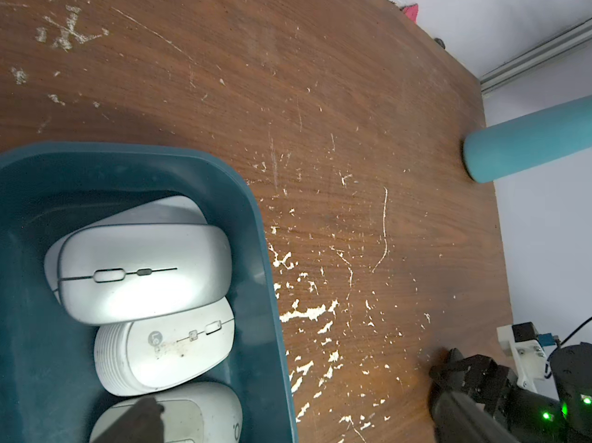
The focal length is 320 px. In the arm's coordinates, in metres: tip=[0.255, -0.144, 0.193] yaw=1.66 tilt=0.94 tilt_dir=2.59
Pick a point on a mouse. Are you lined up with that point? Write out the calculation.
Mouse: pixel (152, 353)
Spot straight below the gripper: (151, 360)
Gap right in the picture ≈ -0.001 m
Gap up in the picture ≈ 0.005 m
Picture right, in the arm's axes = (cos(yaw), sin(yaw)) = (cos(1.66), sin(1.66)) = (-0.089, 0.996)
Picture up, in the arm's axes = (-sin(yaw), cos(yaw)) = (-0.996, -0.089)
Move = gap right × picture right + gap up × picture up = -0.001 × (-0.089, 0.996) + 0.005 × (-0.996, -0.089) = (-0.005, -0.001) m
Goal = tip + move = (0.255, -0.144) + (-0.005, -0.001) = (0.250, -0.145) m
Distance to move = √((-0.005)² + (-0.001)²) = 0.005 m
Lined up (within 0.02 m)? 0.005 < 0.02, so yes
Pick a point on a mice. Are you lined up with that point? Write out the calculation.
Mice: pixel (133, 271)
Spot straight below the gripper: (151, 360)
Gap right in the picture ≈ -0.020 m
Gap up in the picture ≈ 0.051 m
Picture right, in the arm's axes = (cos(yaw), sin(yaw)) = (cos(1.66), sin(1.66)) = (-0.089, 0.996)
Picture up, in the arm's axes = (-sin(yaw), cos(yaw)) = (-0.996, -0.089)
Move = gap right × picture right + gap up × picture up = -0.020 × (-0.089, 0.996) + 0.051 × (-0.996, -0.089) = (-0.049, -0.024) m
Goal = tip + move = (0.255, -0.144) + (-0.049, -0.024) = (0.206, -0.168) m
Distance to move = √((-0.049)² + (-0.024)²) = 0.055 m
Lined up (within 0.02 m)? 0.055 ≥ 0.02, so no
